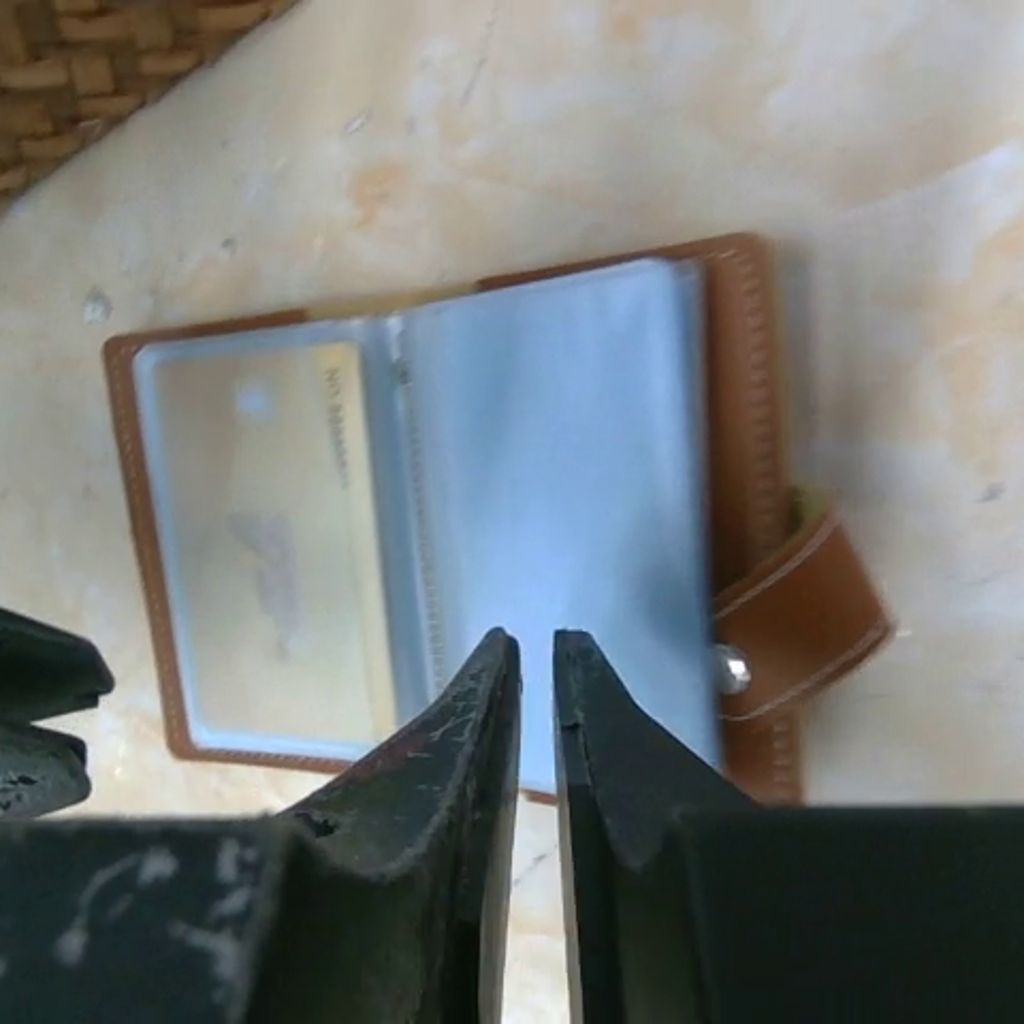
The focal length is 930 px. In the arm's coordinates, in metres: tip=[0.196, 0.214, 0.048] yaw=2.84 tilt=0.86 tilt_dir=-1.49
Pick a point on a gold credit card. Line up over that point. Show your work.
Gold credit card: at (265, 489)
Going straight down, the gripper lands at: (616, 605)
Offset right in the image ≈ -0.078 m
Offset up in the image ≈ 0.022 m
Image right, in the arm's axes = (cos(yaw), sin(yaw)) = (cos(2.84), sin(2.84)) = (-0.955, 0.297)
Image up, in the arm's axes = (-sin(yaw), cos(yaw)) = (-0.297, -0.955)
Move = offset right * image right + offset up * image up = -0.078 * (-0.955, 0.297) + 0.022 * (-0.297, -0.955) = (0.068, -0.044) m
Goal = tip + move = (0.196, 0.214) + (0.068, -0.044) = (0.264, 0.170) m
Distance to move = sqrt(0.068^2 + (-0.044)^2) = 0.081 m
Lined up to begin with (within 0.02 m)? 0.081 >= 0.02, so no
